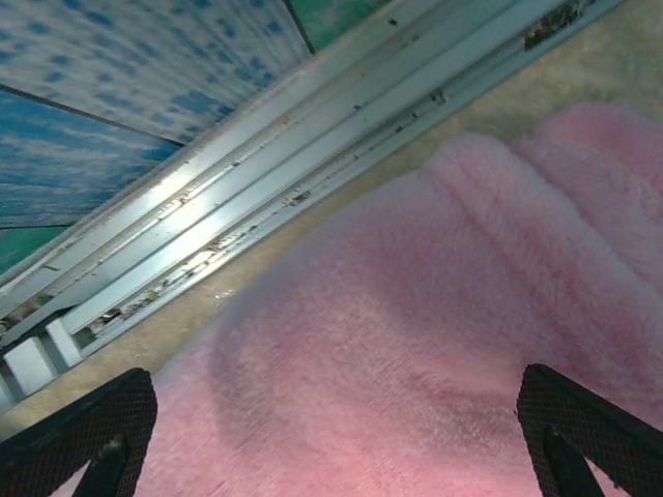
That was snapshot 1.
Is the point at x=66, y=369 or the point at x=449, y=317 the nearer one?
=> The point at x=449, y=317 is closer.
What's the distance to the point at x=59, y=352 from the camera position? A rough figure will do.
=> 19 cm from the camera.
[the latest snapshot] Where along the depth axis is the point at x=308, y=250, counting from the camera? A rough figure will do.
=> Roughly 12 cm.
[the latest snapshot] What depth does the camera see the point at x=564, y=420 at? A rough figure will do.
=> About 8 cm.
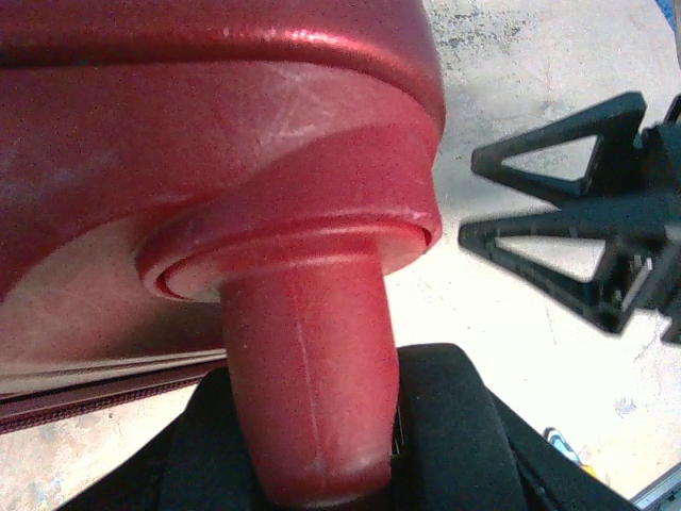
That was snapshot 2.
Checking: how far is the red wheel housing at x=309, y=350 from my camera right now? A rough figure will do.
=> Close to 6 cm.
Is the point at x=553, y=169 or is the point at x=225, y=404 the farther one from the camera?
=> The point at x=553, y=169, it's more distant.
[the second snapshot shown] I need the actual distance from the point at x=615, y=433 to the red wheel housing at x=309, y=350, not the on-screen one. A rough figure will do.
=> approx 38 cm
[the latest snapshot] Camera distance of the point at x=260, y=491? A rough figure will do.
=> I'd say 6 cm.
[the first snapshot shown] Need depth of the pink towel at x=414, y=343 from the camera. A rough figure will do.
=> 10 cm or so.
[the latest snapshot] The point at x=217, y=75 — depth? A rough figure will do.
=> Approximately 5 cm.
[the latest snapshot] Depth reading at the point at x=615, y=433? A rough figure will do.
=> It's roughly 33 cm from the lens.
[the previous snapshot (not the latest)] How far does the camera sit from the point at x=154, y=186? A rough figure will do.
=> Around 20 cm.
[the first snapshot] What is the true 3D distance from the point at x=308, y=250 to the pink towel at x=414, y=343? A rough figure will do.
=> About 4 cm.
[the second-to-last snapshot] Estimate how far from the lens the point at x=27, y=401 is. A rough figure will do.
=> I'd estimate 18 cm.
